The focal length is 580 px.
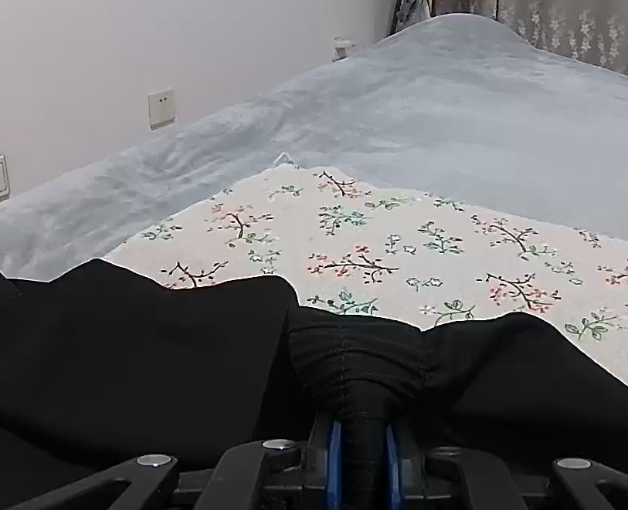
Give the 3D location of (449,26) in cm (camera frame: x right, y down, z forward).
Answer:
(27.5, -48.2, 112.6)

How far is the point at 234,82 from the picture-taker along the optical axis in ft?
4.982

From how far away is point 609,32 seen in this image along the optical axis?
1732mm

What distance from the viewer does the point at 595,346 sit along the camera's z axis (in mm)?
325

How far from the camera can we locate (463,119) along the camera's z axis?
701 mm

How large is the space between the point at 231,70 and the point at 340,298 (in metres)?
1.271

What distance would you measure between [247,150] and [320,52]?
1.313 m

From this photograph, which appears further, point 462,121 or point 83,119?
point 83,119

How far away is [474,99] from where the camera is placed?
0.780 meters

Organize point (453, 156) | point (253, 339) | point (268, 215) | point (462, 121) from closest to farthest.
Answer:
point (253, 339) < point (268, 215) < point (453, 156) < point (462, 121)

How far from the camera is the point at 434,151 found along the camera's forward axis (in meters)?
0.605

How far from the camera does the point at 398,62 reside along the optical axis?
0.925 metres

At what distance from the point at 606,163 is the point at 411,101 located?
0.281m

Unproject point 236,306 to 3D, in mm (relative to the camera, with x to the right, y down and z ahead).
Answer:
(-40, 27, 301)

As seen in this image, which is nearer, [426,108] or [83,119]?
[426,108]

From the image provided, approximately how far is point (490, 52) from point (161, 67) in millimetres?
751

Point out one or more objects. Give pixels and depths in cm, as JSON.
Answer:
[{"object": "pants", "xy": [86, 379], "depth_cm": 24.5}]

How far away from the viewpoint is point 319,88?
797 mm
